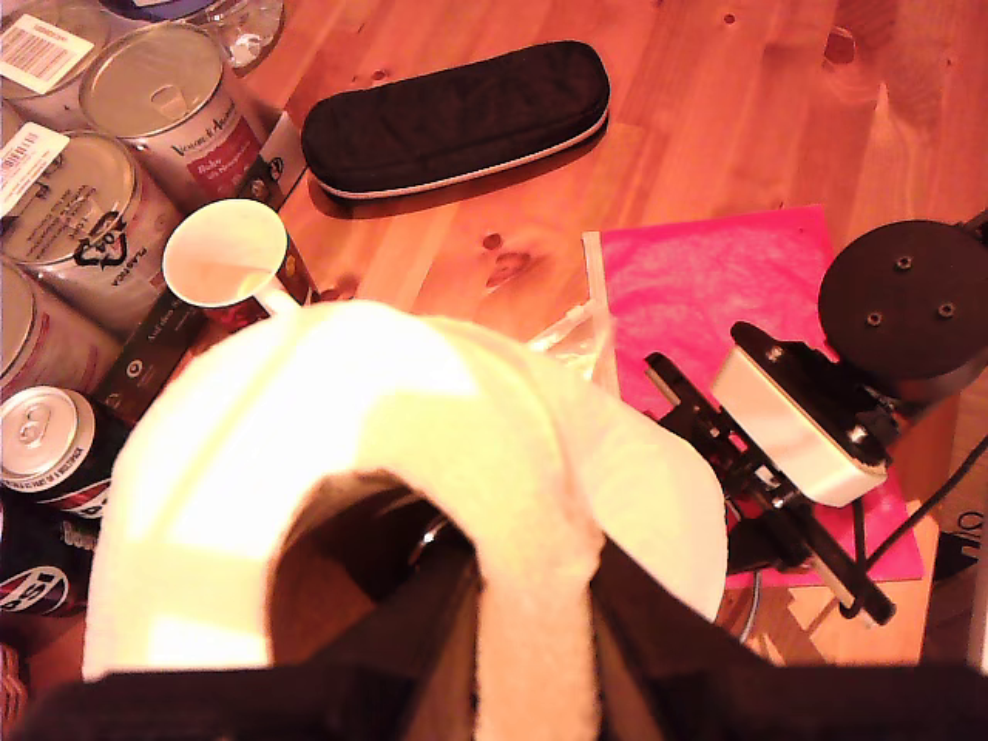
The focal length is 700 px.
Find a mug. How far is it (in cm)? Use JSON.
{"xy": [229, 255], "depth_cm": 47.0}
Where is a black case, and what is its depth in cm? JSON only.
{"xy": [456, 116], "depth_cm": 52.5}
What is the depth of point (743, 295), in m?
0.486
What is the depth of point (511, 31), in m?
0.614
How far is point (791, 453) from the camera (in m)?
0.277
